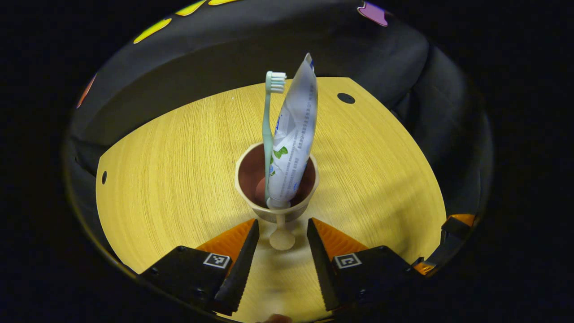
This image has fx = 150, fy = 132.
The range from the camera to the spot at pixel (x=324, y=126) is two hundred seventy-six millimetres.
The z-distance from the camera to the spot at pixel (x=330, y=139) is two hundred sixty-three millimetres.
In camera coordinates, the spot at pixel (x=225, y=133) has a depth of two hundred fifty-seven millimetres.
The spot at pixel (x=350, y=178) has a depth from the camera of two hundred thirty-one millimetres.
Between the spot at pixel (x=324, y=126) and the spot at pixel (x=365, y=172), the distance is one hundred thirty-two millimetres.
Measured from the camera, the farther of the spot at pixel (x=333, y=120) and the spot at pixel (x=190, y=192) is the spot at pixel (x=333, y=120).
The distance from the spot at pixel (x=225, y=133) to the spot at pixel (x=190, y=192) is one hundred forty-three millimetres.
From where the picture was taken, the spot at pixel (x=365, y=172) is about two hundred thirty-eight millimetres away.
